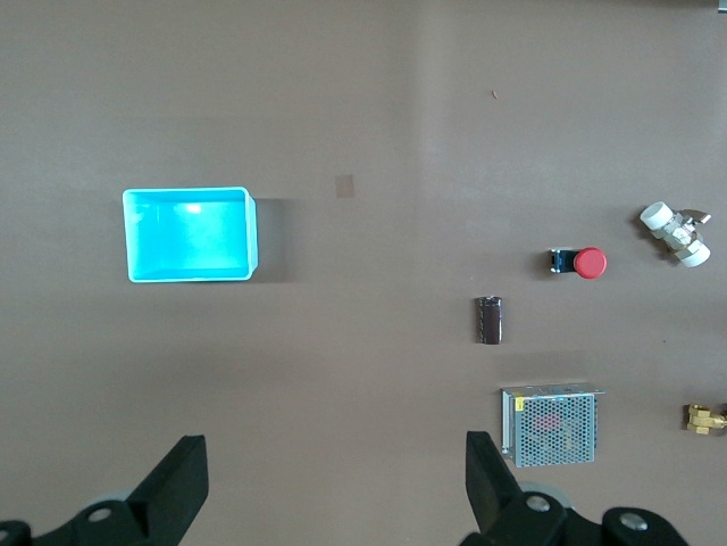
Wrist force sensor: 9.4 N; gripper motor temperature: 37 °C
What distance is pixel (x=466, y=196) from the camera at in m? ~0.591m
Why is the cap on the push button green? It's actually red, not green.
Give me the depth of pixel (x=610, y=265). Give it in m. ~0.610m
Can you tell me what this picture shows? A plain greyish-brown surface seen from above holds an empty plastic container and several electrical and plumbing parts, with black gripper fingers at the bottom edge.
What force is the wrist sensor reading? 9.4 N
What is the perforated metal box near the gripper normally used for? Supplying power to electronics
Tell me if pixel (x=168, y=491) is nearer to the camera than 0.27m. yes
